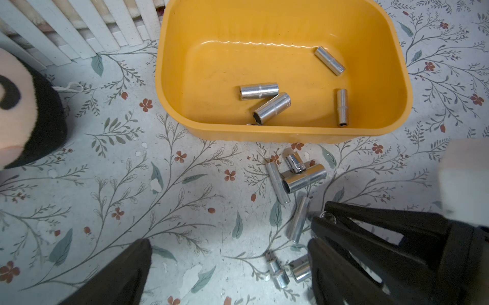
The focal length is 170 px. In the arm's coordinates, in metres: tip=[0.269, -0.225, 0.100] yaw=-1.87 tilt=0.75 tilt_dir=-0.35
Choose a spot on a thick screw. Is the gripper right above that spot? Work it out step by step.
Thick screw: at (303, 178)
Where the gripper would land: (229, 225)
Error right in the image ~ 0.085 m
Error up in the image ~ 0.048 m
Image right, in the arm's axes = (cos(yaw), sin(yaw)) = (cos(-1.87), sin(-1.87)) = (-0.295, -0.956)
Image up, in the arm's axes = (-sin(yaw), cos(yaw)) = (0.956, -0.295)
Move = error right * image right + error up * image up = 0.085 * (-0.295, -0.956) + 0.048 * (0.956, -0.295) = (0.021, -0.095) m
New position = tip + move = (0.269, -0.225) + (0.021, -0.095) = (0.290, -0.320) m
Distance to move = sqrt(0.021**2 + (-0.095)**2) = 0.097 m
Lined up (within 0.02 m)? 0.097 >= 0.02, so no
